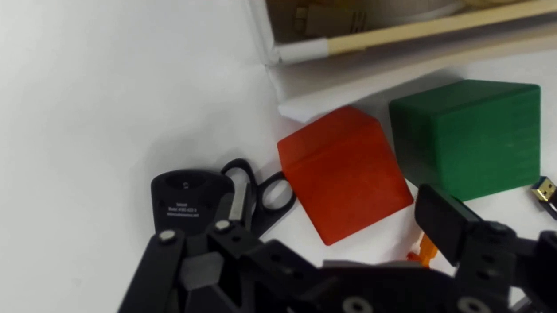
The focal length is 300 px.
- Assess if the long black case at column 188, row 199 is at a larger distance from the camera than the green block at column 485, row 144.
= yes
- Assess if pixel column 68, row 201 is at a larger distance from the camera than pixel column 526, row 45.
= yes
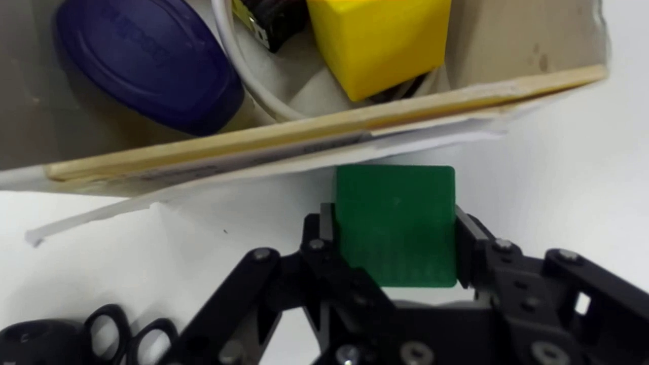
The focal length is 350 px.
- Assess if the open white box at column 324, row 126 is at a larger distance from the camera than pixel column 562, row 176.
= no
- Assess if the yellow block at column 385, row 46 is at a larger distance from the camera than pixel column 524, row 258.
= yes
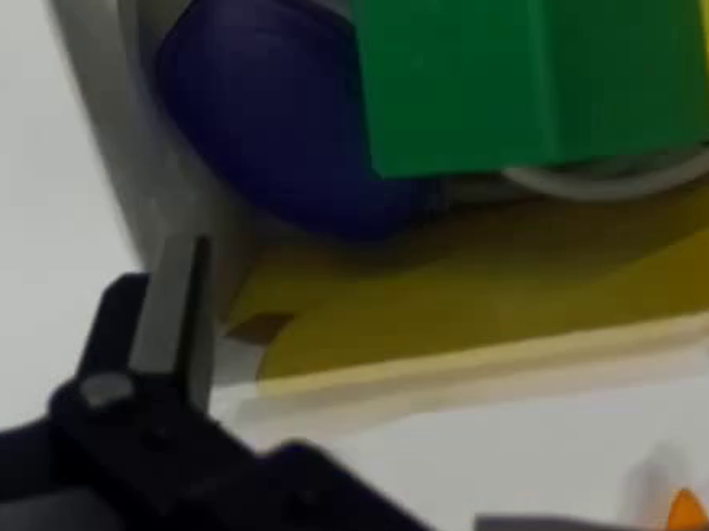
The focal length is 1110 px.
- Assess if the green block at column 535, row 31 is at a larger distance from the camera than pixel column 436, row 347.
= no
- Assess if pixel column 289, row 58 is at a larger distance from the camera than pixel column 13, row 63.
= no
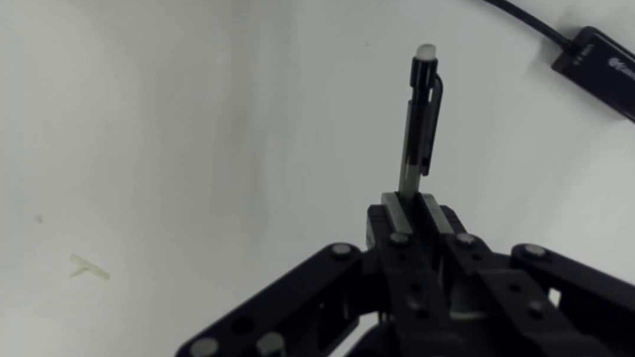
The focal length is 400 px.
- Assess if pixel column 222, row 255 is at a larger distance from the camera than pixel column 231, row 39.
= yes
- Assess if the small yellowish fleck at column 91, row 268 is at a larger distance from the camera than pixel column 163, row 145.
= yes
